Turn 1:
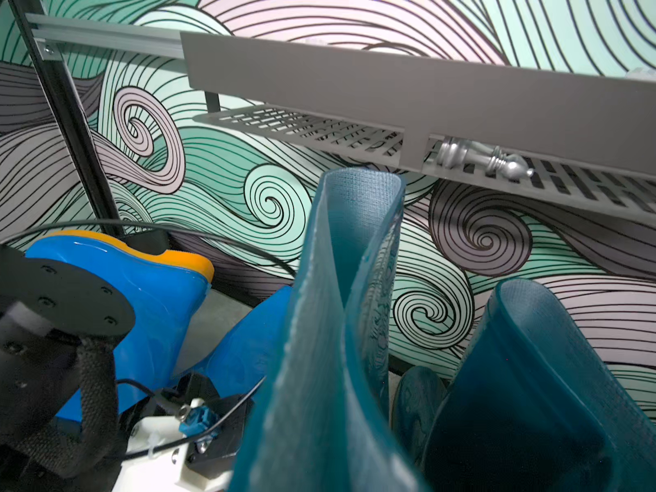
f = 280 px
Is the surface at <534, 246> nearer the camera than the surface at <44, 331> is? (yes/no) no
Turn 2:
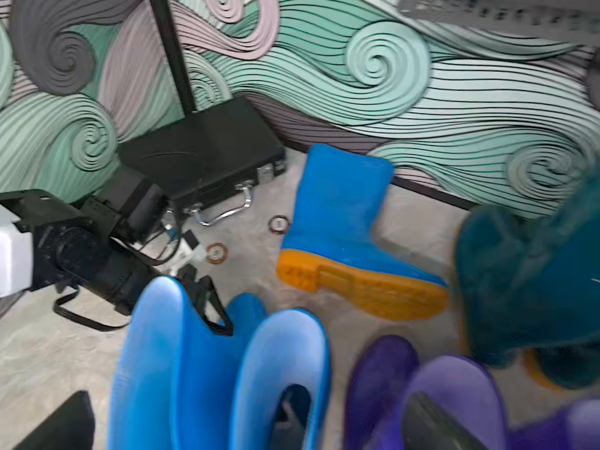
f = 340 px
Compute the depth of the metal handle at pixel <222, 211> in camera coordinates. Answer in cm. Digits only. 63.2
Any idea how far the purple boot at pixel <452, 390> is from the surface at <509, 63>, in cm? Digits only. 45.6
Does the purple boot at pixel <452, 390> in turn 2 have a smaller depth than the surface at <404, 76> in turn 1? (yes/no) no
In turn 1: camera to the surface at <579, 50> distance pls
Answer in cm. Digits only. 22.3
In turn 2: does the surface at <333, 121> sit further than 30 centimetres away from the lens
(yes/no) yes
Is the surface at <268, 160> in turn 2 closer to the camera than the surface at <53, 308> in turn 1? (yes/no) no
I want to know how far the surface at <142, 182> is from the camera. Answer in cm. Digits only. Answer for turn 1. 59.9
